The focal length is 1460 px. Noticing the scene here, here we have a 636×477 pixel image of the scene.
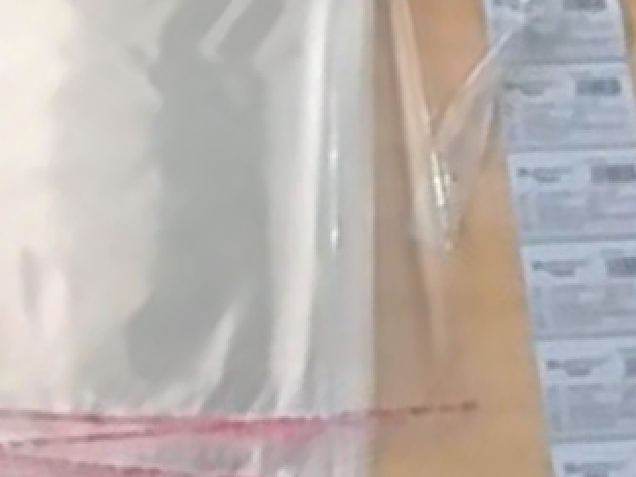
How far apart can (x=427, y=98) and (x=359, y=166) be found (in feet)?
0.143

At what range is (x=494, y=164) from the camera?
24.09 inches

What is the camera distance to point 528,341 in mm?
582

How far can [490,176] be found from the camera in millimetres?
610

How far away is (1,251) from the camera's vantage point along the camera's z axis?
1.898 ft

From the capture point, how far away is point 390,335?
577mm

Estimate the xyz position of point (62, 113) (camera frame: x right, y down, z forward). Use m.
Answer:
(-0.108, -0.053, 0.607)

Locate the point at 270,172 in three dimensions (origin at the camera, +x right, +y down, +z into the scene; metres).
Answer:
(-0.020, -0.027, 0.602)

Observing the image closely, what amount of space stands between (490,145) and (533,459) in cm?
13.4

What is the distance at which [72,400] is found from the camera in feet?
1.836

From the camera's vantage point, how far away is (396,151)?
1.999ft

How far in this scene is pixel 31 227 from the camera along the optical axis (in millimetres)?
585

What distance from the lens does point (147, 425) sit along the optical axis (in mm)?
558

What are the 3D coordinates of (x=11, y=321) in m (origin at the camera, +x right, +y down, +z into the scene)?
(-0.120, 0.032, 0.568)
